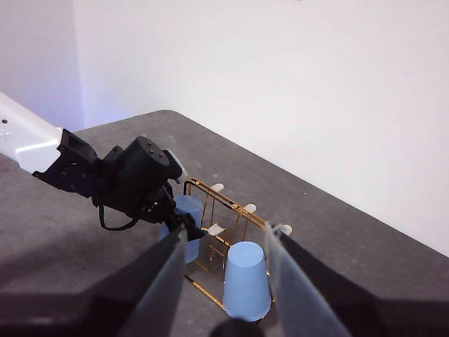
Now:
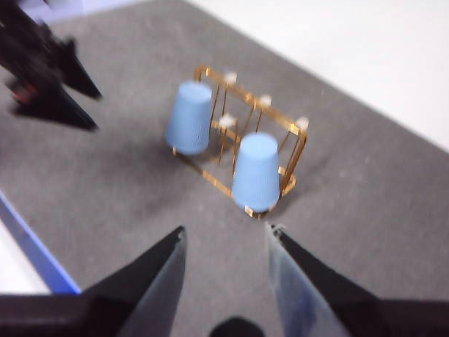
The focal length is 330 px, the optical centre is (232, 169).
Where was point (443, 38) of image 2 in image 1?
[407, 147]
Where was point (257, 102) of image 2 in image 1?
[243, 208]
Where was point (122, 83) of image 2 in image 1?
hidden
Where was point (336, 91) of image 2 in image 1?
[318, 192]
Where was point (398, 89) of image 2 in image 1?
[374, 191]
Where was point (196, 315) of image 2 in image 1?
out of view
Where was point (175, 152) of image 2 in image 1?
hidden
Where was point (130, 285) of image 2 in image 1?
on the gripper
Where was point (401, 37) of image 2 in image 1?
[370, 146]
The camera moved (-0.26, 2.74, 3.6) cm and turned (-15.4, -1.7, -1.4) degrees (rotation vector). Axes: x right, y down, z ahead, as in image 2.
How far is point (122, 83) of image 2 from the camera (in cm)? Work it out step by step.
In image 1: hidden, so can't triangulate
Depth ≈ 74.9 cm
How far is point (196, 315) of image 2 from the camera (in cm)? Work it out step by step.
In image 1: out of view, so can't triangulate
Depth ≈ 46.1 cm
